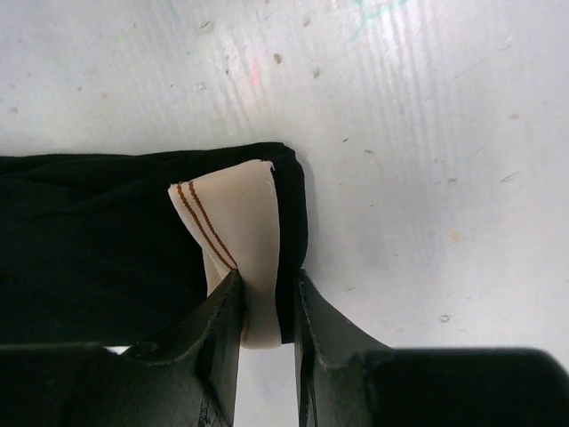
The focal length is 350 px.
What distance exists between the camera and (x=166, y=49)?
0.412 ft

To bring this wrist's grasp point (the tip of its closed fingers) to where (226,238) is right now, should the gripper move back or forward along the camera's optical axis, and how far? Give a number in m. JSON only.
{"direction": "back", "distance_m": 0.024}

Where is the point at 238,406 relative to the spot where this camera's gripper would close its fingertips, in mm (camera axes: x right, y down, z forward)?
(-18, 71, 25)

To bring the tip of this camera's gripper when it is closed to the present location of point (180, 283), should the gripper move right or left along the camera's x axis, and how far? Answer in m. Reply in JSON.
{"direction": "left", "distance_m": 0.039}

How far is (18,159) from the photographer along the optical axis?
0.445ft

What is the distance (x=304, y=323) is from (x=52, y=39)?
133 millimetres

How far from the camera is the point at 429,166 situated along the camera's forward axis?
0.14 metres

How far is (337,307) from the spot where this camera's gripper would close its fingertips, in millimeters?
35

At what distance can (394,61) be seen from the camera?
12.7 centimetres

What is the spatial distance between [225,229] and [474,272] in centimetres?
11.0

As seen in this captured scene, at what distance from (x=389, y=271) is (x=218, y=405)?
0.10m

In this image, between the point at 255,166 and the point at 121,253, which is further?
the point at 121,253

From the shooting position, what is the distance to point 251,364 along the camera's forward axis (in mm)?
165

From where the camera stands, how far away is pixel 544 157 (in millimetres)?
137

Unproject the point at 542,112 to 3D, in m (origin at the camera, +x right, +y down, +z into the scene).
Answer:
(0.097, -0.040, 0.131)

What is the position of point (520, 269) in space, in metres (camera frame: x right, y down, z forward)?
(0.101, 0.023, 0.151)

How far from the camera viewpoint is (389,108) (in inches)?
5.18

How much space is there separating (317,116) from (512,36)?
7.5 centimetres

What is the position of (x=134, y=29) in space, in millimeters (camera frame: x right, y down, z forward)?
(-56, -67, 124)

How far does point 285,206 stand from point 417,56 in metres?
0.07

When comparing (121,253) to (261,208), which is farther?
(121,253)

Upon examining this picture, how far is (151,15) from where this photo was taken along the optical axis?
122 millimetres

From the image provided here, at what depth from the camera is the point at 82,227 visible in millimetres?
140

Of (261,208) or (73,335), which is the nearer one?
(261,208)

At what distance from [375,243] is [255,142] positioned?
0.07 m
